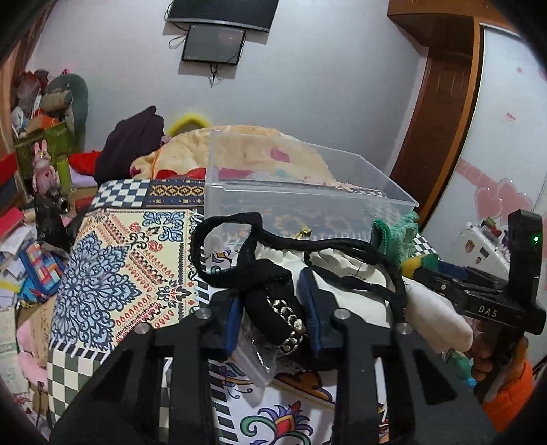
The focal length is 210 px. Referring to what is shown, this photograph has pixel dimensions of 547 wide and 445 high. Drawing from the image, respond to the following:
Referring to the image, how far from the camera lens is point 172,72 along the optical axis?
3.530 ft

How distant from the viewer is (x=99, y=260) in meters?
0.149

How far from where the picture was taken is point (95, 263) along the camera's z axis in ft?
0.475

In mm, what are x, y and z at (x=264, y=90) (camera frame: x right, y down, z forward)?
(-70, -990, 1377)

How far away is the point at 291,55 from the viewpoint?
1242 millimetres

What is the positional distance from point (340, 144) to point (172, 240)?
197.4 cm

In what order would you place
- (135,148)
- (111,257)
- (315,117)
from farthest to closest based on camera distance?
(315,117) → (135,148) → (111,257)

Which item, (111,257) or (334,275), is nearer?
(334,275)

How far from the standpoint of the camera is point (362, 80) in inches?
58.63

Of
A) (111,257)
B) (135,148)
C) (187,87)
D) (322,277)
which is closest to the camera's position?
(322,277)

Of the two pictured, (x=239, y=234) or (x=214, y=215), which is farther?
(x=239, y=234)

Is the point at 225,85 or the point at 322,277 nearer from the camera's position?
the point at 322,277

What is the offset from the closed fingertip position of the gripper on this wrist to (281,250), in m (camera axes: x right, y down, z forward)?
(0.006, -0.015, 0.009)

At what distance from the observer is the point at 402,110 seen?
1.794 m

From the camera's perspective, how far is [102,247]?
0.162m

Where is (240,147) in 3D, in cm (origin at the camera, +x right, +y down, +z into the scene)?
(-4.8, -10.6, 28.7)

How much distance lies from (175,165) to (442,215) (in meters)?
1.547

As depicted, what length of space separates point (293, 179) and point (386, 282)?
0.251 meters

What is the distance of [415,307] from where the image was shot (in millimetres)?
112

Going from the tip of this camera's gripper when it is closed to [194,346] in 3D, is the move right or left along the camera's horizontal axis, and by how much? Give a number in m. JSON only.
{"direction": "left", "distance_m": 0.026}

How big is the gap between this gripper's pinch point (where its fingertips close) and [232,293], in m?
0.043

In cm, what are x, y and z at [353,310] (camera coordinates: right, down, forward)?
(4.7, 5.2, 10.9)

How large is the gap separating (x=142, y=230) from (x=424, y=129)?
247.8cm

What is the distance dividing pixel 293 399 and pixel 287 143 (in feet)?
1.018

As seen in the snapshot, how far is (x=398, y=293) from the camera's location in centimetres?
12.0

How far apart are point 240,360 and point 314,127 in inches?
73.24

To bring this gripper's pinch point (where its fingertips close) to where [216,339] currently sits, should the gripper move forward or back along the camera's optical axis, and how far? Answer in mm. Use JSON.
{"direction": "back", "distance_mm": 64}
